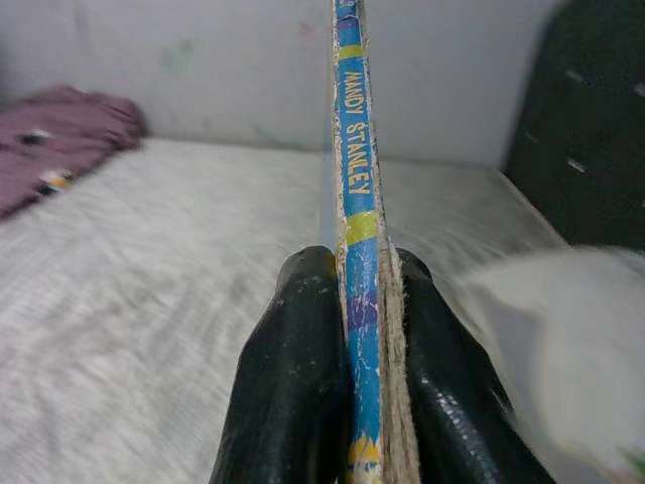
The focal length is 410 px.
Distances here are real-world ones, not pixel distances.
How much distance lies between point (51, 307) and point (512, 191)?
46.46 inches

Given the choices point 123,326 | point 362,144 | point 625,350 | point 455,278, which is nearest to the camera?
point 362,144

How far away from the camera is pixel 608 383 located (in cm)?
41.3

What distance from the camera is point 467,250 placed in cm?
89.4

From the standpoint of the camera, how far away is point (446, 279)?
793 millimetres

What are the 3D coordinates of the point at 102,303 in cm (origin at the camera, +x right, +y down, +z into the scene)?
(-36.5, 10.1, 66.8)

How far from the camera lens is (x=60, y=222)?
0.889 m

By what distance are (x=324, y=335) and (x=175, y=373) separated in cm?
55.3

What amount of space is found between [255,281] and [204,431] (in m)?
0.305

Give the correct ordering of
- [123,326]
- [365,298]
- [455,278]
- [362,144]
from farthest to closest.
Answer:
[455,278] → [123,326] → [362,144] → [365,298]

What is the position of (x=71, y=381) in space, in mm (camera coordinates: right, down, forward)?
(-331, 183, 531)

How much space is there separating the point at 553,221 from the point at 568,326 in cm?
60.8

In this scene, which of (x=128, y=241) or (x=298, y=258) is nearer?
(x=298, y=258)

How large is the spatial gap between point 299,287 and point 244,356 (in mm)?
15

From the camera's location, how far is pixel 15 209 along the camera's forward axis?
2.994 ft

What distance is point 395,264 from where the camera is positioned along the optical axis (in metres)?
0.075

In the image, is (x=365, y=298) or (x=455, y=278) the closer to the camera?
(x=365, y=298)

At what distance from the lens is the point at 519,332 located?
0.544 meters

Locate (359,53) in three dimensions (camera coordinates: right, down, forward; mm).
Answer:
(11, -58, 125)

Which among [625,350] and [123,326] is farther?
[123,326]

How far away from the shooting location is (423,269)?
0.079m

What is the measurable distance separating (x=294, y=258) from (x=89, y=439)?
51.2 centimetres

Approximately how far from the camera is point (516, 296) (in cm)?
58.9
